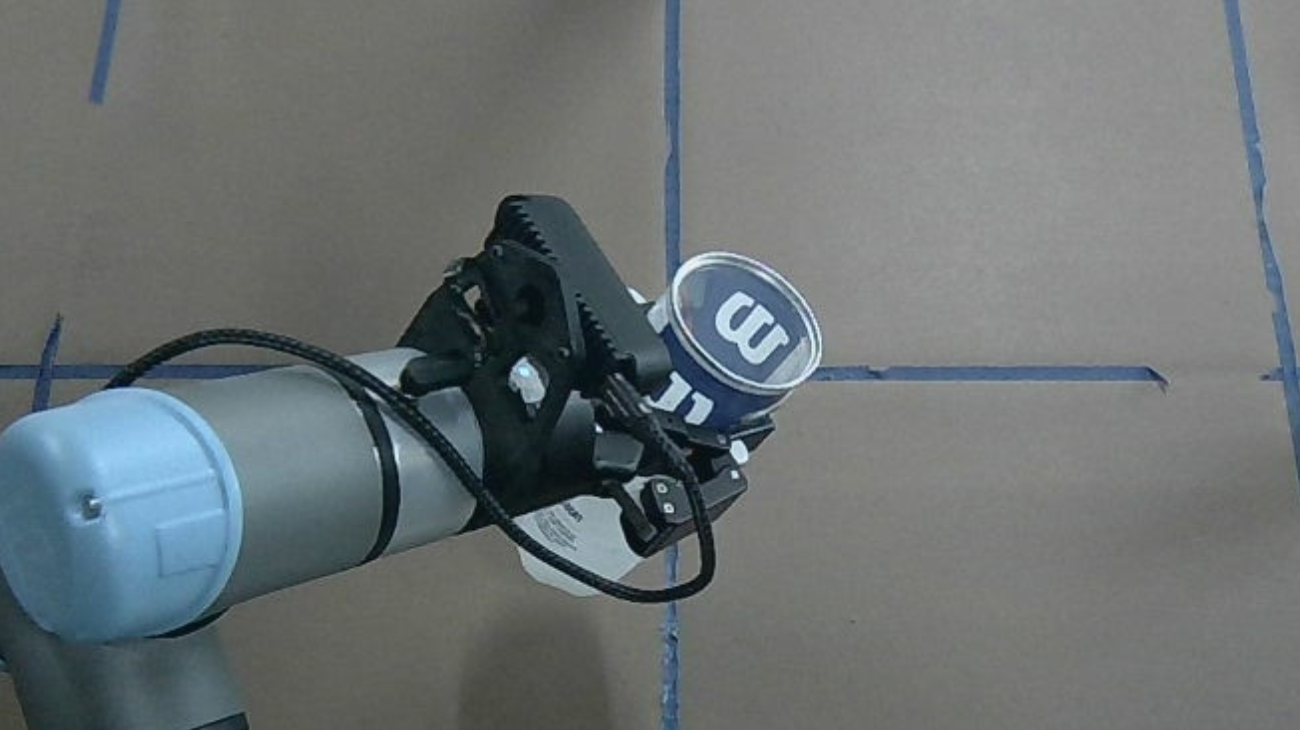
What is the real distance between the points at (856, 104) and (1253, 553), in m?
0.406
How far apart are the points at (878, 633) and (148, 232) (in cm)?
55.0
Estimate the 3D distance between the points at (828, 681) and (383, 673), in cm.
26.3
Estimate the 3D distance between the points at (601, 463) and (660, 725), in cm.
28.0
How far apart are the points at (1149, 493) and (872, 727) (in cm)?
23.2
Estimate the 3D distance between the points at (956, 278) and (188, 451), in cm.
61.2
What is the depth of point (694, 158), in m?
0.954
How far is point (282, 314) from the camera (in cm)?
90.9
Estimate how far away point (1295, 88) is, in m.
0.977
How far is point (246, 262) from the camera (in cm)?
92.7
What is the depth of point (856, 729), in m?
0.817
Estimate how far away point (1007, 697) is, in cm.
82.2
